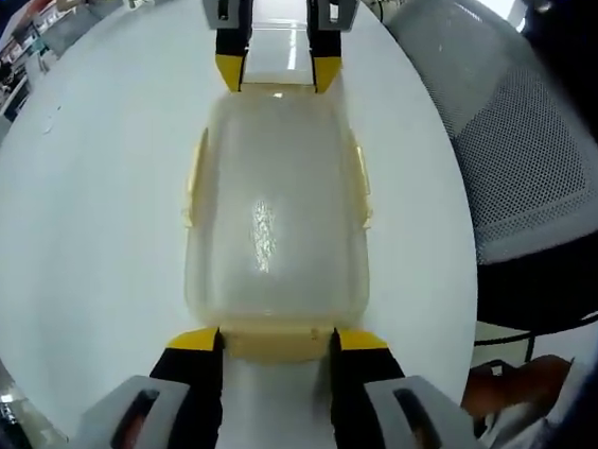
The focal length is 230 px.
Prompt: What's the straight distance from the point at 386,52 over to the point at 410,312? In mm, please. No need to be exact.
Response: roughly 312 mm

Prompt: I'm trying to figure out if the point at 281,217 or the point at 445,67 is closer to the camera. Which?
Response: Closer: the point at 281,217

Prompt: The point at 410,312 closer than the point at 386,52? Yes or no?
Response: Yes

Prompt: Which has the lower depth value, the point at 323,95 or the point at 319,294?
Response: Closer: the point at 319,294

